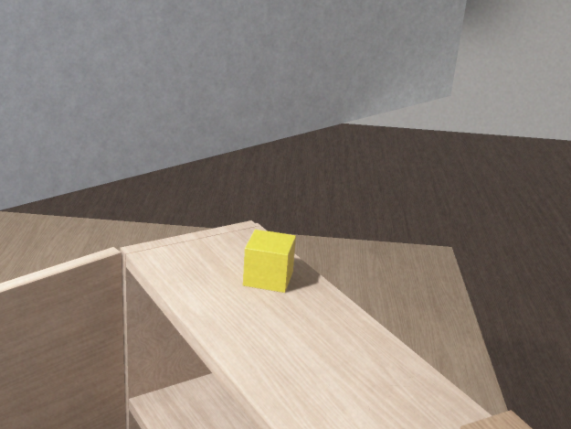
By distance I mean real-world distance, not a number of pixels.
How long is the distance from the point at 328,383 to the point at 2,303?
31.1 centimetres

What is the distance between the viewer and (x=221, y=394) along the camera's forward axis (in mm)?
869

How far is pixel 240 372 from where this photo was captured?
61.4 cm

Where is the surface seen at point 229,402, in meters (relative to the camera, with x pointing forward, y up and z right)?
(0.859, -0.208, -0.062)

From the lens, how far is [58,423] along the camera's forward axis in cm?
80.2

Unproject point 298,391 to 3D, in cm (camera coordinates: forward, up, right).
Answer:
(59.9, -13.6, 1.0)

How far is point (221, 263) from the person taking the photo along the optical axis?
76.8 centimetres

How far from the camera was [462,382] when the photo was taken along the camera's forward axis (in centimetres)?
124.3

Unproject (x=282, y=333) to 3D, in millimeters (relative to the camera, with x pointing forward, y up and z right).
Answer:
(667, -103, -2)

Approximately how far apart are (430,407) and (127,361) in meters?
0.37

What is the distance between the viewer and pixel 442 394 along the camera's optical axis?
1.995ft

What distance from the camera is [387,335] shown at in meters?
0.68

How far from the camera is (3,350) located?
720 millimetres

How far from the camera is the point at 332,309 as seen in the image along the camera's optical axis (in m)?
0.71
